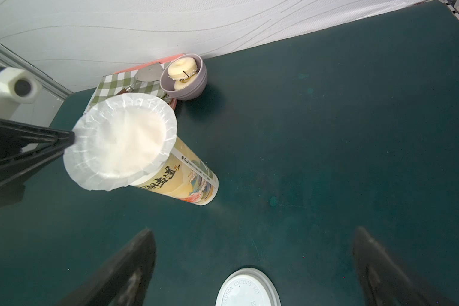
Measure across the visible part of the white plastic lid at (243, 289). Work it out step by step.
True size ~ 7.9 cm
Edge pixels: (220, 289), (275, 289)
Size in the image = 275 - 220 = 55 px
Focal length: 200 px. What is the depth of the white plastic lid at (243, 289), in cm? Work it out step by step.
Distance from the camera = focal length * true size / size in the image = 200 * 7.9 / 55 = 28.7 cm
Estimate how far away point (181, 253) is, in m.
0.340
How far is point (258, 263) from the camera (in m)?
0.300
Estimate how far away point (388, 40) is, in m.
0.441
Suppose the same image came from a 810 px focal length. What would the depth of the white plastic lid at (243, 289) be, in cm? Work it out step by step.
Distance from the camera = focal length * true size / size in the image = 810 * 7.9 / 55 = 116.3 cm
